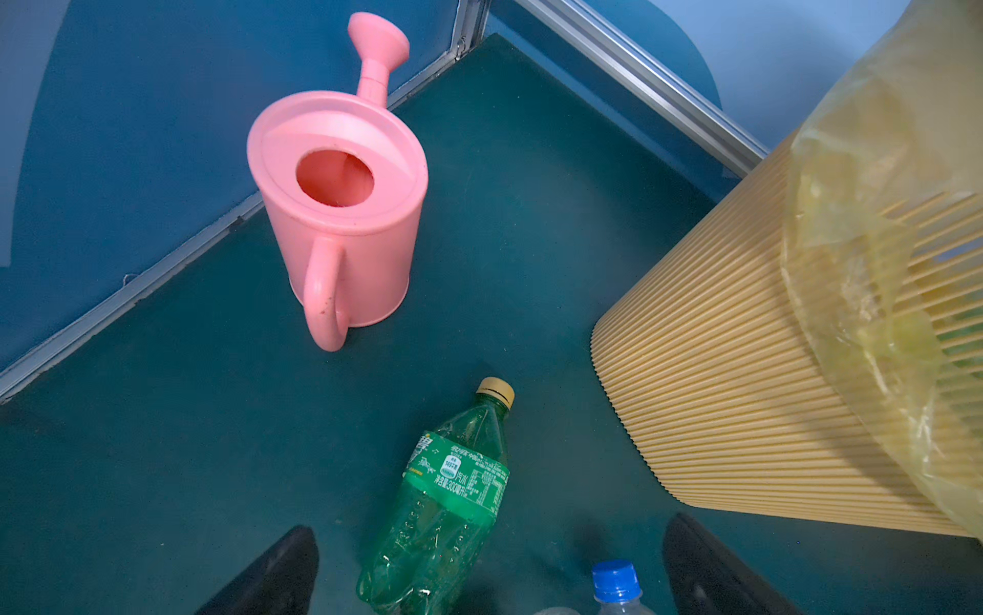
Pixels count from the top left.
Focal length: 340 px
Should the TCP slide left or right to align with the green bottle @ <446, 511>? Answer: Left.
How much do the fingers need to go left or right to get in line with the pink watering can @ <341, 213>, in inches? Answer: Left by 2.8 in.
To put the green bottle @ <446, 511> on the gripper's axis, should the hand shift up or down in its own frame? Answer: Down.
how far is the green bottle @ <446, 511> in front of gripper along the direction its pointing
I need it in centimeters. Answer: 8.5 cm.
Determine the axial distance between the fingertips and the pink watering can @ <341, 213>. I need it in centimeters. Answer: 12.3 cm.
